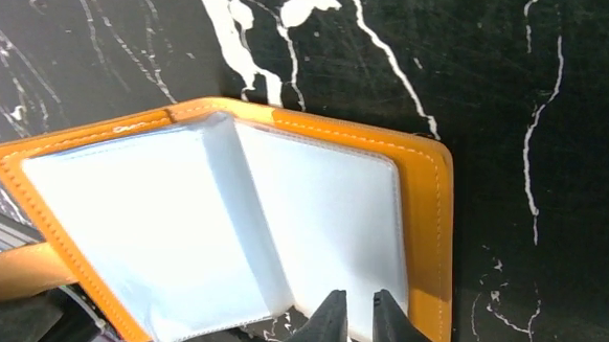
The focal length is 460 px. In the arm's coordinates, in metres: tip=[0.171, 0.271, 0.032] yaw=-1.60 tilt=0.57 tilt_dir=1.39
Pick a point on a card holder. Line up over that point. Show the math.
Card holder: at (306, 198)
Spot straight below the gripper: (375, 275)
Error right in the picture ≈ -0.029 m
Error up in the picture ≈ 0.021 m
Picture right, in the arm's axes = (cos(yaw), sin(yaw)) = (cos(-1.60), sin(-1.60)) = (-0.029, -1.000)
Picture up, in the arm's axes = (-sin(yaw), cos(yaw)) = (1.000, -0.029)
Move = error right × picture right + error up × picture up = -0.029 × (-0.029, -1.000) + 0.021 × (1.000, -0.029) = (0.022, 0.028) m
New position = tip + move = (0.171, 0.271) + (0.022, 0.028) = (0.193, 0.299) m
Distance to move = √(0.022² + 0.028²) = 0.036 m
Lined up already (within 0.02 m)? 0.036 ≥ 0.02, so no
